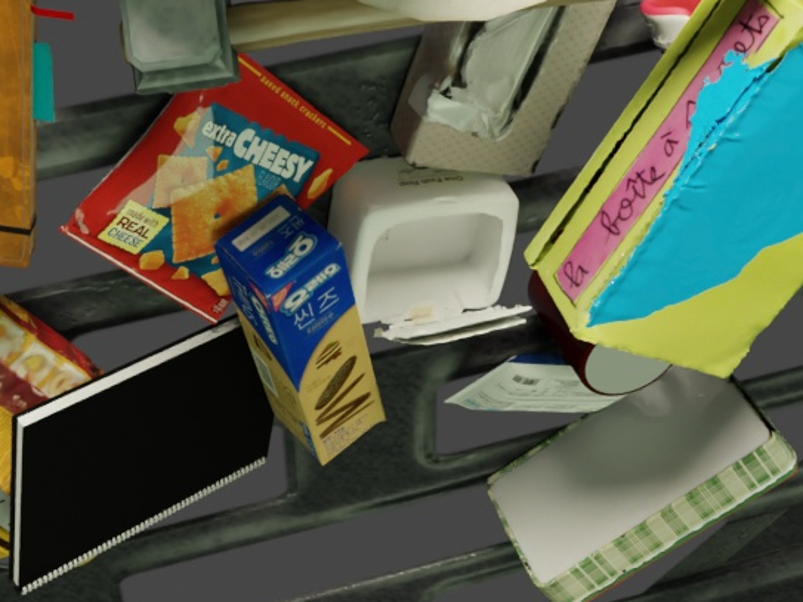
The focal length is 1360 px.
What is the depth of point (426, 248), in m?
0.770
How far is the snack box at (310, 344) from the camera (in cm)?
84.1
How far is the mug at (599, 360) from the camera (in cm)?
91.6
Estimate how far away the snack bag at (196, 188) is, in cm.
79.5
